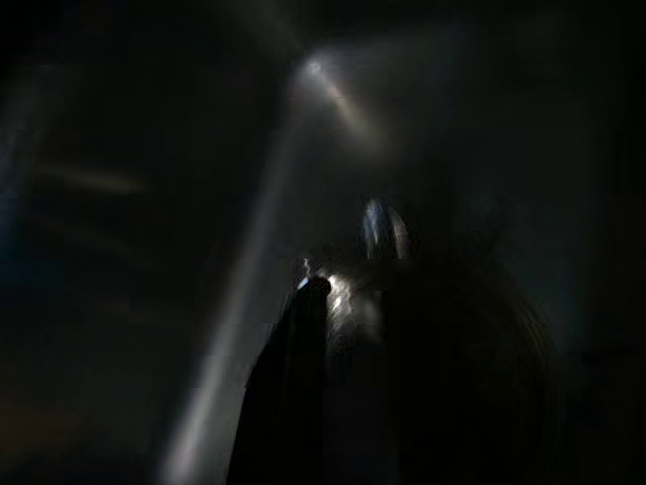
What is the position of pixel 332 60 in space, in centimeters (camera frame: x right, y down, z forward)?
(0.6, -14.4, 31.9)

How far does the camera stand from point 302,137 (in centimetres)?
34.1

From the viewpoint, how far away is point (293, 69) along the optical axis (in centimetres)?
32.4

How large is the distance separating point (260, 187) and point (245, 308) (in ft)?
0.33

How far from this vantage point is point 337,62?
1.045 feet

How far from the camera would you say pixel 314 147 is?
0.34 m

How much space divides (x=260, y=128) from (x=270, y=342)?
0.28 meters

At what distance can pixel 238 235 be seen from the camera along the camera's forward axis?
324mm

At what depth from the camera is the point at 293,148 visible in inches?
13.42

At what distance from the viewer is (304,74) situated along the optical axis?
1.073 ft

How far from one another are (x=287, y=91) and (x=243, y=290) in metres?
0.17

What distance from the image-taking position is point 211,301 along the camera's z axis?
312 millimetres

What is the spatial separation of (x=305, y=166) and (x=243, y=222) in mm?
70

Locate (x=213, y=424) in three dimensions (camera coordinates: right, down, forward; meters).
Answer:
(-0.082, 0.136, 0.294)

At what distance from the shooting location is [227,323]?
31.5cm

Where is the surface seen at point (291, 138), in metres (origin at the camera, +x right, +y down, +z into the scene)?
(-0.028, -0.086, 0.340)
